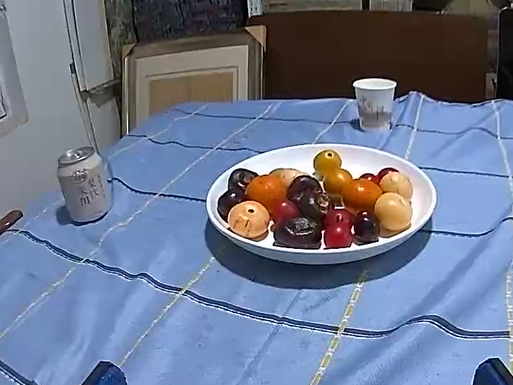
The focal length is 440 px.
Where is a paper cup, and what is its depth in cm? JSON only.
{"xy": [371, 92], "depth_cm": 68.6}
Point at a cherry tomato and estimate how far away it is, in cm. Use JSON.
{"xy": [335, 235], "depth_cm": 43.4}
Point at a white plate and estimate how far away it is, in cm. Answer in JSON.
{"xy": [363, 161], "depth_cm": 56.9}
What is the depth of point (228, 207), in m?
0.473
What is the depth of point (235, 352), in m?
0.341
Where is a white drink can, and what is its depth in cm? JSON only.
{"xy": [81, 174], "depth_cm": 50.1}
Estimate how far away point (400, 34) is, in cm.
139.8
